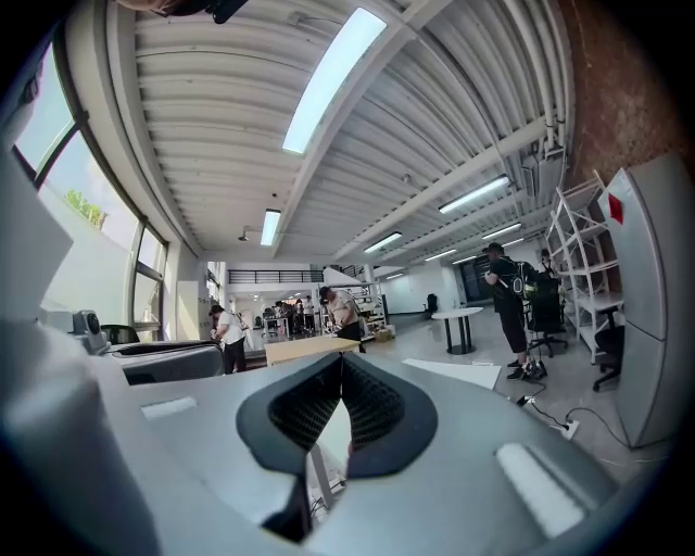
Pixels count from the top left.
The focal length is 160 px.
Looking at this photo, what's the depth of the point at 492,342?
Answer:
~2.155m
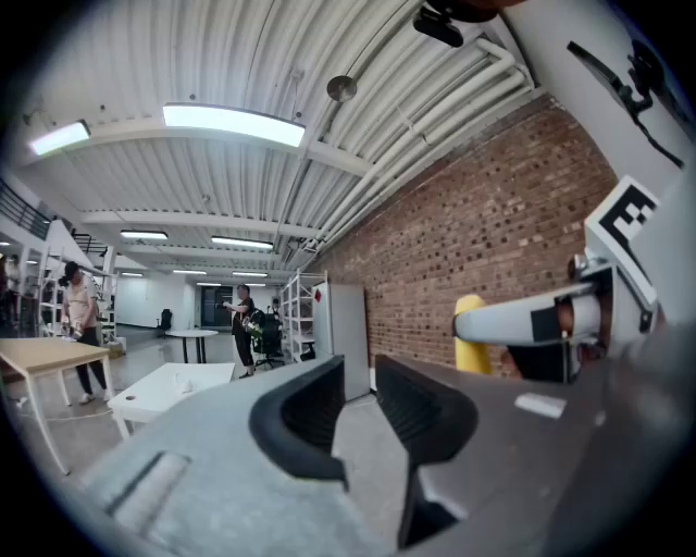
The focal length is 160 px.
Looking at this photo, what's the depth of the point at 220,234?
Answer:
~2.811m
